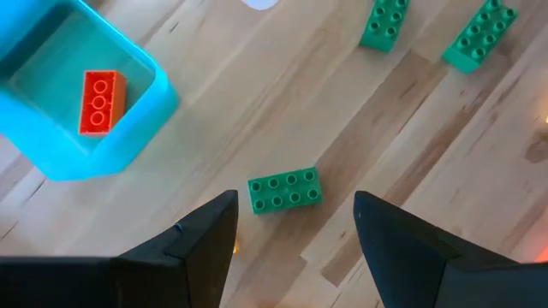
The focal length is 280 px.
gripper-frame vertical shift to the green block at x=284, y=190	down 6 cm
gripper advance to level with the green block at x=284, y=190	12 cm
